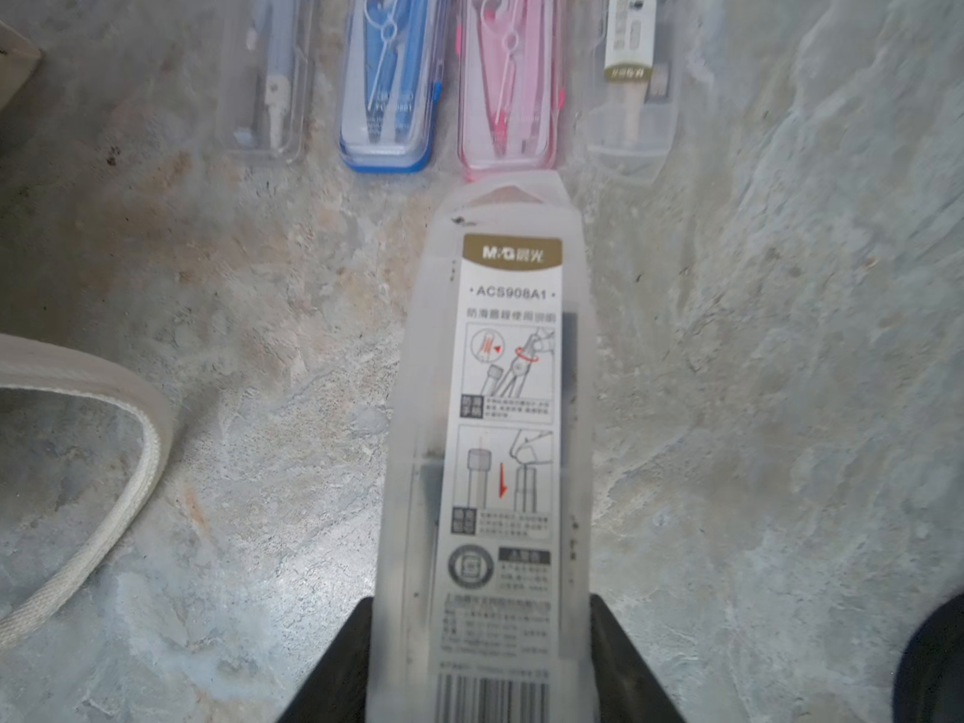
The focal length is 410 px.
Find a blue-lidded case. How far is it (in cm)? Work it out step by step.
Location: (391, 73)
Opposite edges: (342, 81), (440, 88)
Span in pixels = √((440 - 342)² + (88 - 81)²) = 98 px
Physical span ≈ 5.2 cm
Distance = focal length · physical span / span in pixels = 410 · 5.2 / 98 = 21.8 cm
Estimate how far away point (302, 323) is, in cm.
22.4
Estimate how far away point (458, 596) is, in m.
0.073
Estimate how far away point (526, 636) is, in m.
0.072
